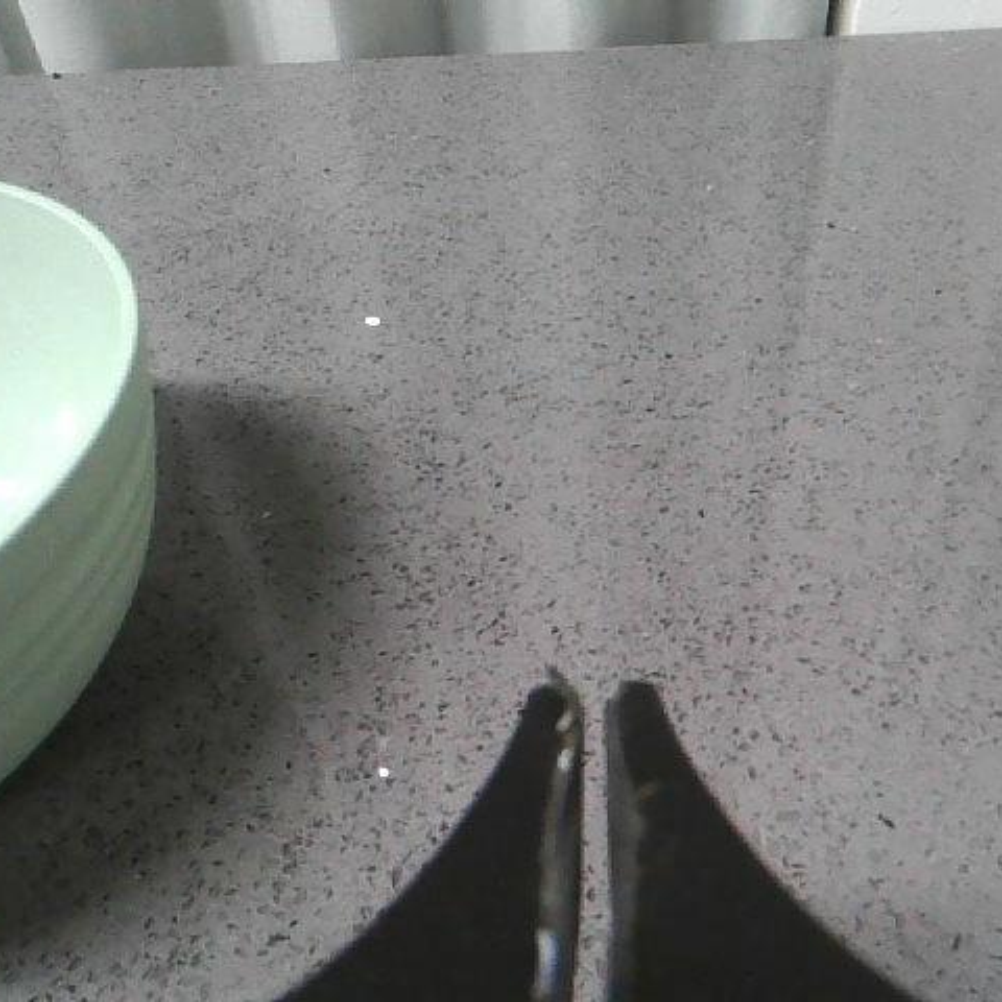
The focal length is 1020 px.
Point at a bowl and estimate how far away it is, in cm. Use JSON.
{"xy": [1, 481], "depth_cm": 29.6}
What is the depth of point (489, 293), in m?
0.394
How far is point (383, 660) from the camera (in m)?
0.269
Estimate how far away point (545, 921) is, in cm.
7.0
